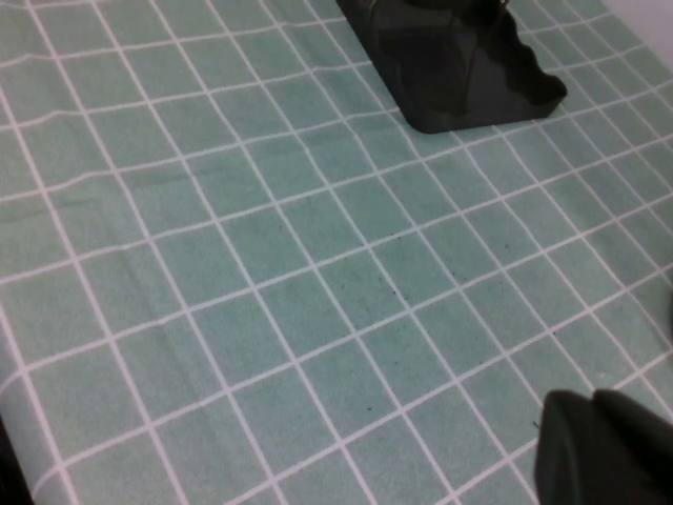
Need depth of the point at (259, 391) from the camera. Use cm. 32.7
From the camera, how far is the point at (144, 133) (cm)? 39.3
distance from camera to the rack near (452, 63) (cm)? 52.5
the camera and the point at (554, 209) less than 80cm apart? yes
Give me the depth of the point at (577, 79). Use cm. 56.0
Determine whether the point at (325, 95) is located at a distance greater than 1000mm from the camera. no
